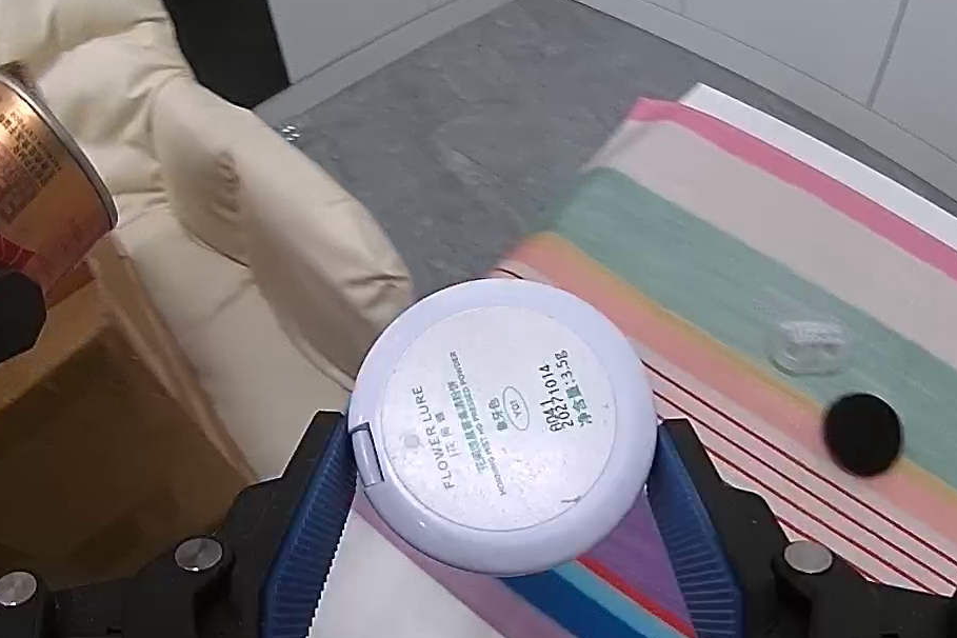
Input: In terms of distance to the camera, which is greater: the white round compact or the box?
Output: The box.
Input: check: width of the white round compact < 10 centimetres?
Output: Yes.
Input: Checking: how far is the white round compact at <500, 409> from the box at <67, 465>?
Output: 21.8 centimetres.
